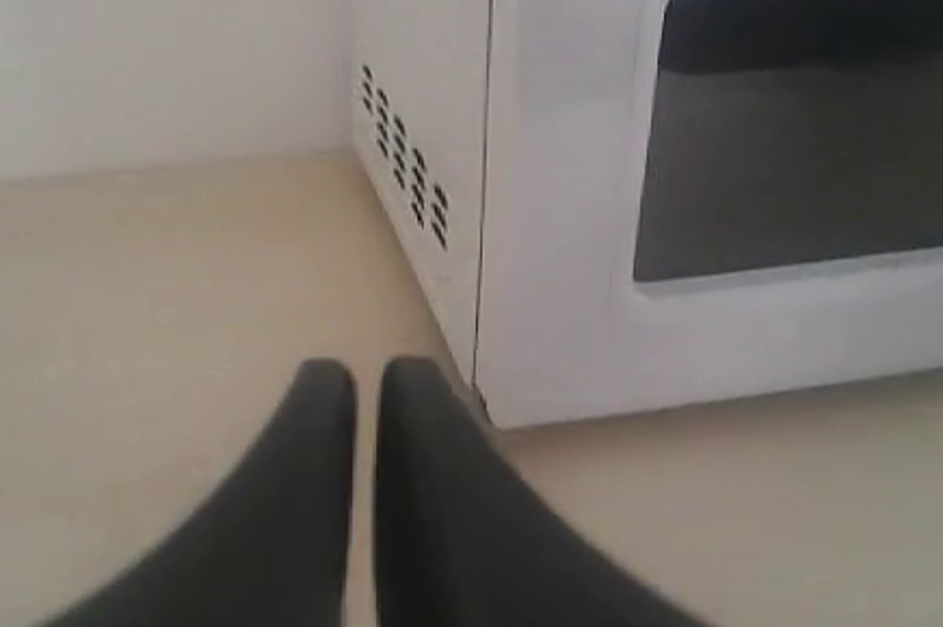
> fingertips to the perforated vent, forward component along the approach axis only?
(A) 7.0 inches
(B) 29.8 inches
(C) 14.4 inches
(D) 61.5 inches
(C) 14.4 inches
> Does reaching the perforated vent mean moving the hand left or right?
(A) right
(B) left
(A) right
